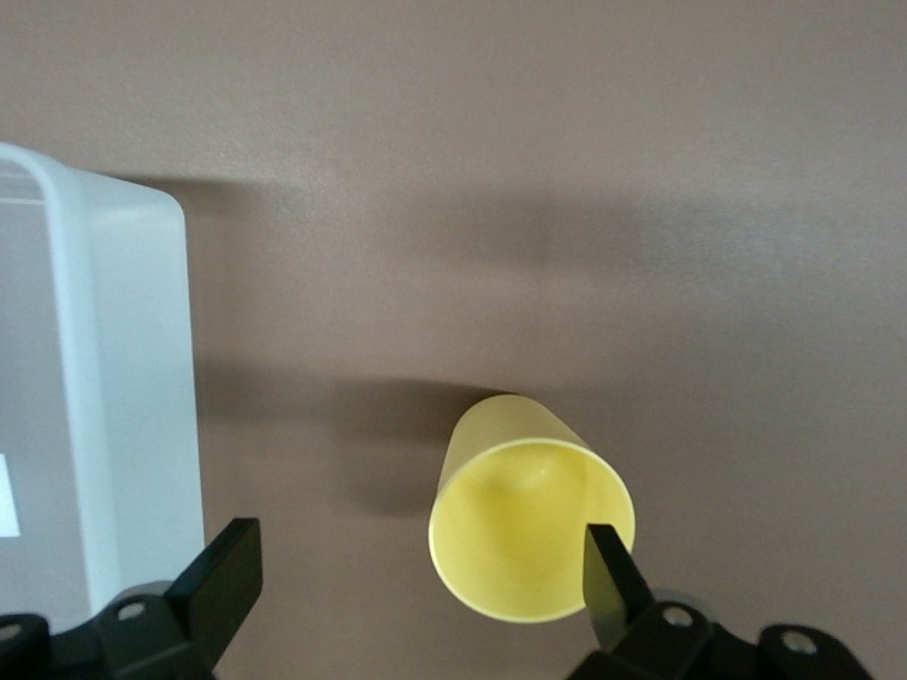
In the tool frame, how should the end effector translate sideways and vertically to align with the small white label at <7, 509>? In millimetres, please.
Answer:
Left 218 millimetres; down 30 millimetres.
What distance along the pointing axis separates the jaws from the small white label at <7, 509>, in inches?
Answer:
4.3 inches.
